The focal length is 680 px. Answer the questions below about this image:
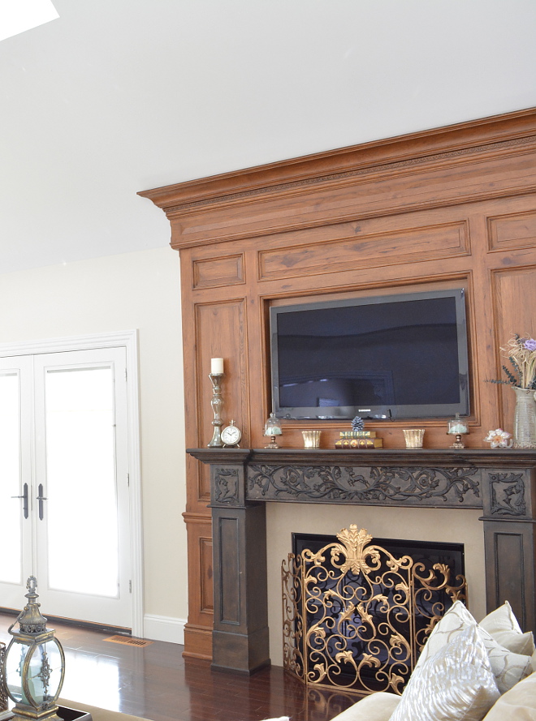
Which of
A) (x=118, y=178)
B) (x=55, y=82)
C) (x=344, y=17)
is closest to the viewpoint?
(x=344, y=17)

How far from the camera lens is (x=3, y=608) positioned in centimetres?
559

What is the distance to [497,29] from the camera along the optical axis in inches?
114

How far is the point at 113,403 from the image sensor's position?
5.13 meters

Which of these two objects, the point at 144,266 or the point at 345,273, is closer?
the point at 345,273

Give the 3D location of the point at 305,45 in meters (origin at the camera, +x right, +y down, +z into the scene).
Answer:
(0.18, -1.47, 3.15)

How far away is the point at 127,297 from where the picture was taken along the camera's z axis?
5109 mm

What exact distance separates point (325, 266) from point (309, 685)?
2387mm

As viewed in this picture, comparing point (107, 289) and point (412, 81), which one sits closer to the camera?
point (412, 81)

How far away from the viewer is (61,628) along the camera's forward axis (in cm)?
509

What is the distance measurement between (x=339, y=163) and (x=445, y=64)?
0.89 meters

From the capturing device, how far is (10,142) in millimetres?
4133

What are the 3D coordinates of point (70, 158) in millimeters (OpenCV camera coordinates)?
(-1231, -1259, 4207)

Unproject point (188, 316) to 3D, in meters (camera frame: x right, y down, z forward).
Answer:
(-0.52, -0.29, 4.44)

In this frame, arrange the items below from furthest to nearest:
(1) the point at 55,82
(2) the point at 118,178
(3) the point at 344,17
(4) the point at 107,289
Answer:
(4) the point at 107,289 > (2) the point at 118,178 > (1) the point at 55,82 > (3) the point at 344,17

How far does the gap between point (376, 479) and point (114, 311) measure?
8.32ft

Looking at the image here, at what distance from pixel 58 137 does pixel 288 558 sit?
2.85 m

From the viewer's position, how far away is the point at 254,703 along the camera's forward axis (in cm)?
356

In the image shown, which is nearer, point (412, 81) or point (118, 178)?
point (412, 81)

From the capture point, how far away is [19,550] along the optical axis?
5.56 meters

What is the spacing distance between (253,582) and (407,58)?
9.76 ft

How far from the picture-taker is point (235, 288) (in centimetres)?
429

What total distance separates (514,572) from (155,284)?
310cm
